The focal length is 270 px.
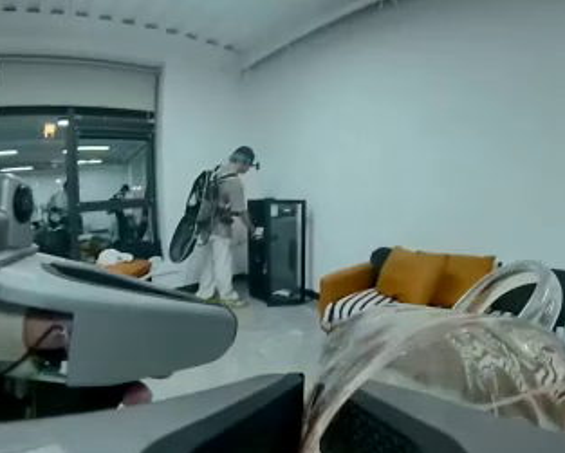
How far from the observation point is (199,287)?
2815 millimetres

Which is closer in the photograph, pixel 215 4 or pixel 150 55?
pixel 215 4

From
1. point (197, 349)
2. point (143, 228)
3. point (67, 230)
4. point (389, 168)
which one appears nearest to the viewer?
point (197, 349)

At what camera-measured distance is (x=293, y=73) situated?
2688 mm

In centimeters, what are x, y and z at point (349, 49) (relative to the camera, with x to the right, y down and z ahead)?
(56.3, -157.8, 214.7)

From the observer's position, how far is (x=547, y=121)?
1122 millimetres

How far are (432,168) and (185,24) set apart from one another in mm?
2786

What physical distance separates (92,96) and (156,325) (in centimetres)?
340.6

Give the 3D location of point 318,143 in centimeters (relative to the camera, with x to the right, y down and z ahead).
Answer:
(33.2, -78.5, 249.8)

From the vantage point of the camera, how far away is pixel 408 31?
171.8 centimetres

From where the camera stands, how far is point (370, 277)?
1.998m

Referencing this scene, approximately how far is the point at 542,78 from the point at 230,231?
274.5cm

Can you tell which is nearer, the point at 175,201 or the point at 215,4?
the point at 215,4

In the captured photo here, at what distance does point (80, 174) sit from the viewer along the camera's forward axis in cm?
258.6

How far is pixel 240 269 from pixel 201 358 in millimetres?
3308

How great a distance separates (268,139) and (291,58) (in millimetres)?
928

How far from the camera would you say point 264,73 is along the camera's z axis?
3.037 meters

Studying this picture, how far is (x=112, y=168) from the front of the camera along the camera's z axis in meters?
2.806

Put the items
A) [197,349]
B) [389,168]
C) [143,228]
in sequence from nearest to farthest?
[197,349] → [389,168] → [143,228]

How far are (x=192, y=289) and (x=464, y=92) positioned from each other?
3.091 m

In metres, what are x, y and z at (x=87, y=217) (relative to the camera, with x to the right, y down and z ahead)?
(-2.069, -0.112, 2.608)

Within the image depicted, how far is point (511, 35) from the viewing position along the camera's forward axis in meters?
1.183

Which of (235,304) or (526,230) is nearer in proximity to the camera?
(526,230)
